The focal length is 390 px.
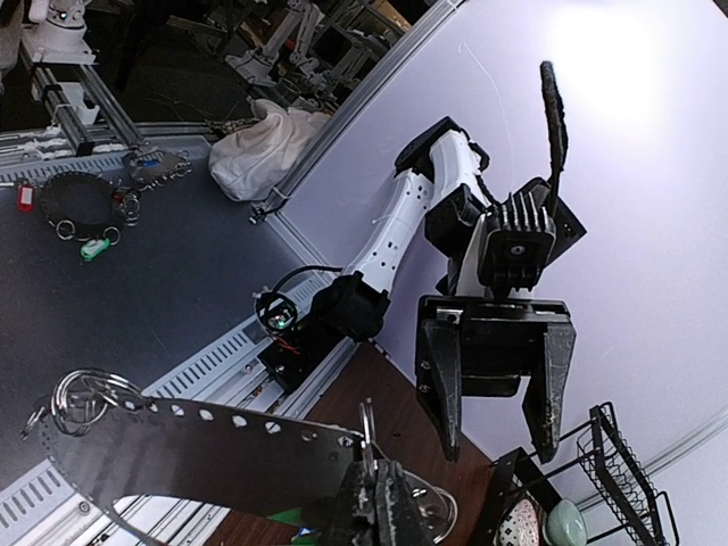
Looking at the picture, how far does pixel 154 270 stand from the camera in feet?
1.525

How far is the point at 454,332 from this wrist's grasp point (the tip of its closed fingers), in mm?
139

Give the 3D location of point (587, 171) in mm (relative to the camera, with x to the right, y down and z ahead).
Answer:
(370, -166, 568)

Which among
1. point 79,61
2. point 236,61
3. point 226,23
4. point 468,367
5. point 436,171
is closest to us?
point 468,367

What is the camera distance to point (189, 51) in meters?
3.024

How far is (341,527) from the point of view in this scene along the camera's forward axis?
0.063m

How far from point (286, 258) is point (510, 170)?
42.7cm

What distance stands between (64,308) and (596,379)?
87.5 cm

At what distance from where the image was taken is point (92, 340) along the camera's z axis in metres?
0.340

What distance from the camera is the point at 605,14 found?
470mm

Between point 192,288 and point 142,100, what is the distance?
221.3 centimetres

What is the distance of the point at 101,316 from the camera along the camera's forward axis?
36.6 centimetres

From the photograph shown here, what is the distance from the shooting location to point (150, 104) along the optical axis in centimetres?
204.4

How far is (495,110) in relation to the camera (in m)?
0.591

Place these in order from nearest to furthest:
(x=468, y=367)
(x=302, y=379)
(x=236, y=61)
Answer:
(x=468, y=367), (x=302, y=379), (x=236, y=61)

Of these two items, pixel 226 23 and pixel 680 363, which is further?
pixel 226 23

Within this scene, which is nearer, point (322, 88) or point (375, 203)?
point (375, 203)

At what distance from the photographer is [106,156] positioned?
521 millimetres

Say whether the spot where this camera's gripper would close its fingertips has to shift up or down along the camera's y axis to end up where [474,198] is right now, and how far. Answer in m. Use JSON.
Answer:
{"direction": "up", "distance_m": 0.125}

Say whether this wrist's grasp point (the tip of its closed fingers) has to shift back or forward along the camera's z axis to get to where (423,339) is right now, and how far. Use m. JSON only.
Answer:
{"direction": "forward", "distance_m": 0.136}

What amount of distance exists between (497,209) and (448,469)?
572 mm

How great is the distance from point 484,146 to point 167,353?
1.875 ft

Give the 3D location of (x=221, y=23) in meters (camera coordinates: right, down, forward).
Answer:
(-1.627, -2.712, 3.452)

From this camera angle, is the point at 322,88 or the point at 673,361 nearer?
the point at 673,361

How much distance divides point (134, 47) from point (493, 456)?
2.449m

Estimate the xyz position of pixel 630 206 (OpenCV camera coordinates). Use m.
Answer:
(0.453, -0.109, 0.557)

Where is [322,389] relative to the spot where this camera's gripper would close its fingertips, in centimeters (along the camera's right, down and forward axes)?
(-6.9, 12.1, 45.2)
